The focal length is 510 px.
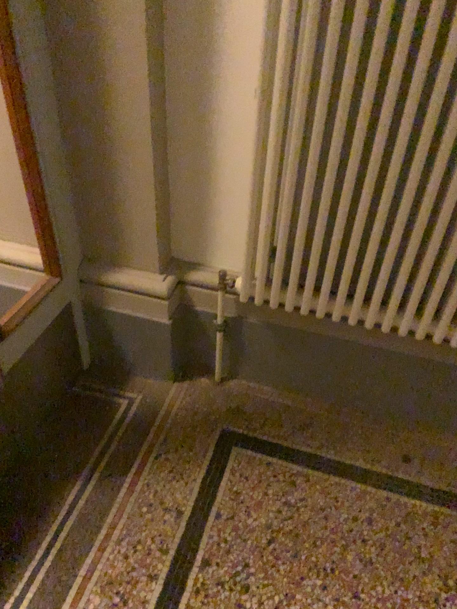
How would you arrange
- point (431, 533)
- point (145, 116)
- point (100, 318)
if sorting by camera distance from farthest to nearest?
point (100, 318) → point (431, 533) → point (145, 116)

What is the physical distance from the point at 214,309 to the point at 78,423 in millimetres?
581

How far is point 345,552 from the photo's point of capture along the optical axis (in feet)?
4.50

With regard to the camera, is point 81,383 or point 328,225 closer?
point 328,225

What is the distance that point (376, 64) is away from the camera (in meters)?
1.04

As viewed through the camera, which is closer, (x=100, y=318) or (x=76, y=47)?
(x=76, y=47)

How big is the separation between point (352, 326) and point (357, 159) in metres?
0.52

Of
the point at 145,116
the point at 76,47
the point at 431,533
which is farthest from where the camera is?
the point at 431,533

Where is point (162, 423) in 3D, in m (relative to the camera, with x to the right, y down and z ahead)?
(-0.22, 0.42, 1.68)

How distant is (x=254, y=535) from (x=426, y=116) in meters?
1.14

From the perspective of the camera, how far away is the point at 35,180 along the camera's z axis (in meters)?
1.38

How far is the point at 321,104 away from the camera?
1.10 m

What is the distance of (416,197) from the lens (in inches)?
47.5

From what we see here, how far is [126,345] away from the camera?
1723mm

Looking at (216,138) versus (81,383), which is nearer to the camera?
(216,138)

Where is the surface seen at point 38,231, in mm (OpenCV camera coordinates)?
(-549, -195, 1464)

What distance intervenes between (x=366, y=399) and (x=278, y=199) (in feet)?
2.62

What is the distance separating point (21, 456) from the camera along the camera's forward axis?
147 centimetres

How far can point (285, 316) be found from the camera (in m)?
1.55

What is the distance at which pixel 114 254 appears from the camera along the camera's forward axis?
1.57m

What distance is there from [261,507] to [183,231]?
0.85 m

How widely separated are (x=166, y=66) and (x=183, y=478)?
45.3 inches

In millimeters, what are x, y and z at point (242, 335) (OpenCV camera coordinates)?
(51, 125, 1685)
